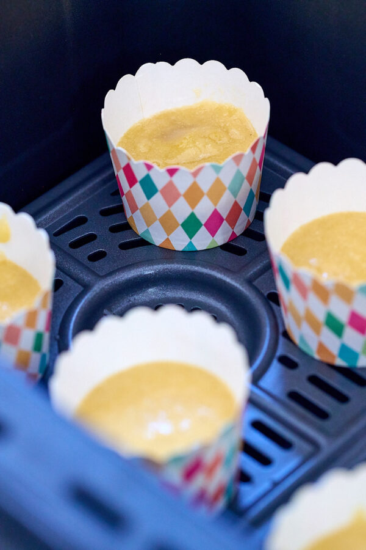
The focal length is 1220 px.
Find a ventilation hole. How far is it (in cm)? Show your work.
Pixel: (98, 508)
Opposite edges: (73, 491), (124, 526)
Size in the image = √((124 − 73)² + (526 − 491)²) = 62 px
True size ≈ 1.6 cm
Depth = focal length × true size / size in the image = 1220 × 1.6 / 62 = 31.5 cm
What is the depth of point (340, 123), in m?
0.472
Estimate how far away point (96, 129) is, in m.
0.503
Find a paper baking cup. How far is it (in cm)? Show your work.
Pixel: (157, 346)
Opposite edges: (104, 318), (236, 470)
Size in the image = √((236 − 104)² + (470 − 318)²) = 201 px
True size ≈ 6.1 cm
Depth = focal length × true size / size in the image = 1220 × 6.1 / 201 = 37.0 cm
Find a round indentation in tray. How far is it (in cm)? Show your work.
Pixel: (183, 294)
Opposite edges: (79, 294), (273, 315)
Size in the image = √((273 − 79)² + (315 − 294)²) = 195 px
True size ≈ 7.2 cm
Depth = focal length × true size / size in the image = 1220 × 7.2 / 195 = 45.0 cm
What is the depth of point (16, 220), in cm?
42.1
